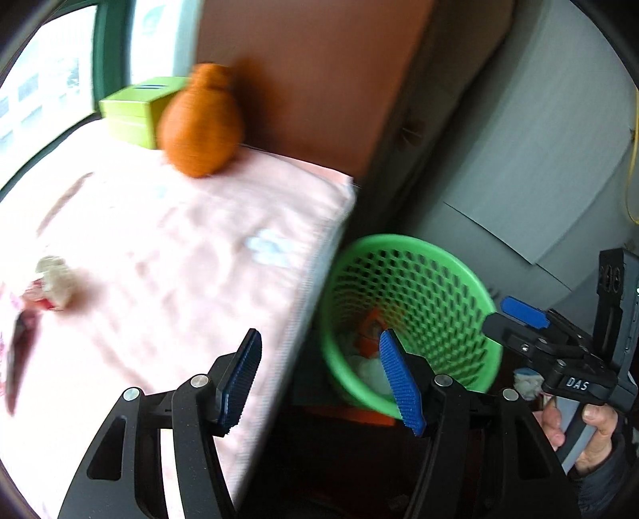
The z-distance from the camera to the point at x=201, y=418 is 0.06 metres.
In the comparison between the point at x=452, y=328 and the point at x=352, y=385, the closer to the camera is the point at x=352, y=385.
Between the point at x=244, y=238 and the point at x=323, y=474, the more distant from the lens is the point at x=323, y=474.
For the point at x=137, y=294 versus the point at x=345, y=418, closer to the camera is the point at x=137, y=294.
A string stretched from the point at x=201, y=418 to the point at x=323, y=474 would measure 0.45 metres.
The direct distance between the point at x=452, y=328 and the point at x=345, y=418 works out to 0.27 metres.
